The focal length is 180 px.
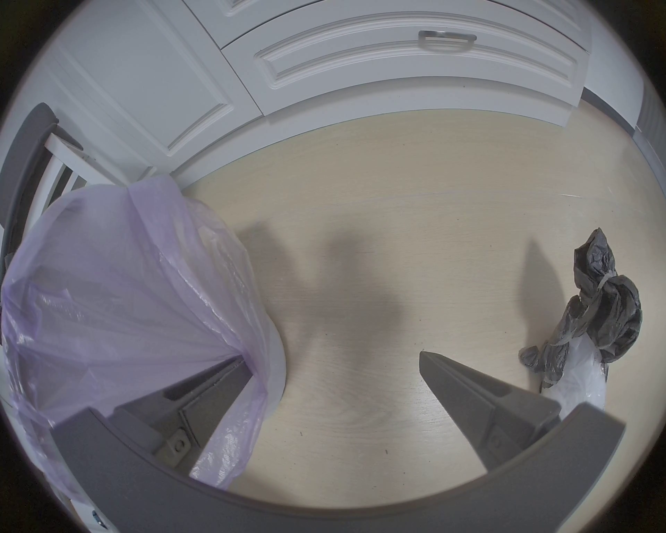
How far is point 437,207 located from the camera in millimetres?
212

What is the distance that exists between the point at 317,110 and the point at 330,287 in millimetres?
383

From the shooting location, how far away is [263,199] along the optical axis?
32.7cm

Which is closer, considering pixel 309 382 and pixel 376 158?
pixel 309 382

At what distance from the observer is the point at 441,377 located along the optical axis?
0.221 ft

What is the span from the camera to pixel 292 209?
0.289 metres

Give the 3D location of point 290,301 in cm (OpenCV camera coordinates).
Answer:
(-5.7, 4.6, 23.5)

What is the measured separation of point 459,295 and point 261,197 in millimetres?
364

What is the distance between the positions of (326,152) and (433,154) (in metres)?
0.198

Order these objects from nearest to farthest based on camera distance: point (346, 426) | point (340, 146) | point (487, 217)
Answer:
1. point (346, 426)
2. point (487, 217)
3. point (340, 146)

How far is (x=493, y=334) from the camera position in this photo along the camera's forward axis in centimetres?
14.5

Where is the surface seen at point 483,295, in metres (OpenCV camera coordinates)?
(0.168, 0.032, 0.162)

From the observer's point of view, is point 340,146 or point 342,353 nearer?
point 342,353

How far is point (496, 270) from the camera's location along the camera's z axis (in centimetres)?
16.5

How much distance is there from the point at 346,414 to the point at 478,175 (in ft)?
1.207

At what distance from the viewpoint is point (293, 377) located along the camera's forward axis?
0.199m

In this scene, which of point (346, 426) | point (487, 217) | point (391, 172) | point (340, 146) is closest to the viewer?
point (346, 426)

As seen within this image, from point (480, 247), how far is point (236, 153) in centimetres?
59.6

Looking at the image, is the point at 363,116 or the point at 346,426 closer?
the point at 346,426

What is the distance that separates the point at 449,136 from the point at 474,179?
11.6 centimetres

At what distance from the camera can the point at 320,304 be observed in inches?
8.67

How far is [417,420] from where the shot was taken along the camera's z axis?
14.0 cm

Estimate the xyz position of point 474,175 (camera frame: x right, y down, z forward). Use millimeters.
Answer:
(214, -137, 209)
